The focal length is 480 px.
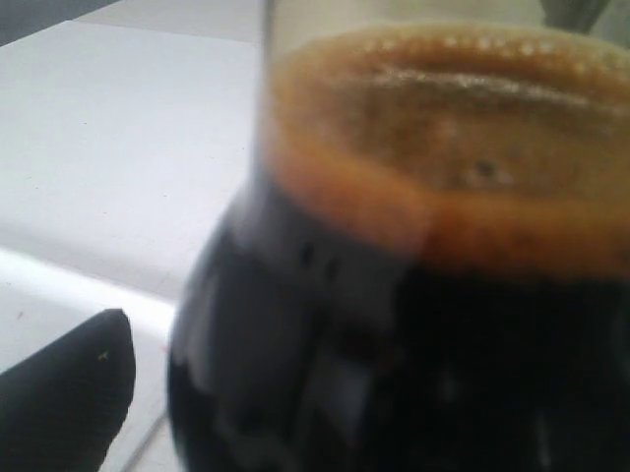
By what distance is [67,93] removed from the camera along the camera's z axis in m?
0.497

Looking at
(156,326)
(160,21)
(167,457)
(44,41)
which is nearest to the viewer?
(167,457)

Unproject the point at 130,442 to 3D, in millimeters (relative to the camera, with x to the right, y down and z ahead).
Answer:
(-76, 95, 202)

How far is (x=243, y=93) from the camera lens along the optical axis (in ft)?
1.653

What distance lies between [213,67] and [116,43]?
0.157 m

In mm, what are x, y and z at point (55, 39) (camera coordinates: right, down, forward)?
(-335, -227, 636)

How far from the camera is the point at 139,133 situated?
0.433m

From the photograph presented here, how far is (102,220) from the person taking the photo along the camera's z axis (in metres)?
0.331

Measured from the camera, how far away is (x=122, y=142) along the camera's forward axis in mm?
420

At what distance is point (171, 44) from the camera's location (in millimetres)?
624

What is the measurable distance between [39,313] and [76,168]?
5.95 inches

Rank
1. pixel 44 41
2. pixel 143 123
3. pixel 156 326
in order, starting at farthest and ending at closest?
1. pixel 44 41
2. pixel 143 123
3. pixel 156 326

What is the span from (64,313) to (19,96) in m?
0.324

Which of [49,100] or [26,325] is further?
[49,100]

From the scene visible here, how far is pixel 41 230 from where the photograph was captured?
0.323m

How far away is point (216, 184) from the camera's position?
36.6 centimetres

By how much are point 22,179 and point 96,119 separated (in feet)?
0.342

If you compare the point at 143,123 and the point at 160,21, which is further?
the point at 160,21

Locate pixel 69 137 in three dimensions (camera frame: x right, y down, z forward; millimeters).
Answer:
(-212, -67, 426)

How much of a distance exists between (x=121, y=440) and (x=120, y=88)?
1.316 feet

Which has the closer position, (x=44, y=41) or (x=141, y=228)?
(x=141, y=228)

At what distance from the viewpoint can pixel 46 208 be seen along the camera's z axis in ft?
1.122

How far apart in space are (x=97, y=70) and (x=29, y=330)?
14.85 inches
